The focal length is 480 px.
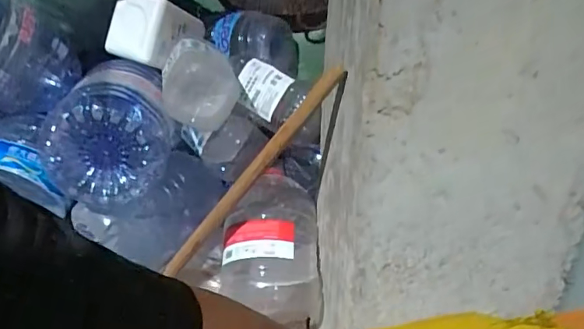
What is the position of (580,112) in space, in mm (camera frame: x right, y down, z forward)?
(550, -99, 914)

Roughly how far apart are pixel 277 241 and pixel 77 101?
503mm

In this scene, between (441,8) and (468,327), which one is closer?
(468,327)

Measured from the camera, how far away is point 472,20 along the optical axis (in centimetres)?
79.3

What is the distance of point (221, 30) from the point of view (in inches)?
52.58

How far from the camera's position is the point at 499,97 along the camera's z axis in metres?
0.866

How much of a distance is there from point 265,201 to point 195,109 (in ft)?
1.063

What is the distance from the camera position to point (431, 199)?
91.0 cm

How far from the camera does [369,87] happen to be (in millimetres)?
786

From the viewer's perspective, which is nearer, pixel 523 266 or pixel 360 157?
pixel 360 157

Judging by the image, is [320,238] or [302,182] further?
[302,182]

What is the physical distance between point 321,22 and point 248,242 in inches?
31.37

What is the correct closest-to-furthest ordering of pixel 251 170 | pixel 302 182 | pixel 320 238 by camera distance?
pixel 251 170, pixel 320 238, pixel 302 182

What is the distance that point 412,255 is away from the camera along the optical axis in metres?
0.942

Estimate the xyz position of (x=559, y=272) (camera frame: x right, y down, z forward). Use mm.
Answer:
(587, 237, 1052)

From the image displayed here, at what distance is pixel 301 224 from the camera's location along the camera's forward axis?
4.037ft

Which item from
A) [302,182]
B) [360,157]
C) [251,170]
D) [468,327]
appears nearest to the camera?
[468,327]

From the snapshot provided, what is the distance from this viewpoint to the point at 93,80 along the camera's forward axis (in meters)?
0.997

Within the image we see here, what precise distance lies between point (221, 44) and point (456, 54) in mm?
717

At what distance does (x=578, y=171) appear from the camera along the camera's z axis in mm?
962

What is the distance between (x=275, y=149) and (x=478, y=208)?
1.370ft

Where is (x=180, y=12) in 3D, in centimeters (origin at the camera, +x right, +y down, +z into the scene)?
(-27.5, -37.2, 117.8)

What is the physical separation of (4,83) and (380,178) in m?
0.798
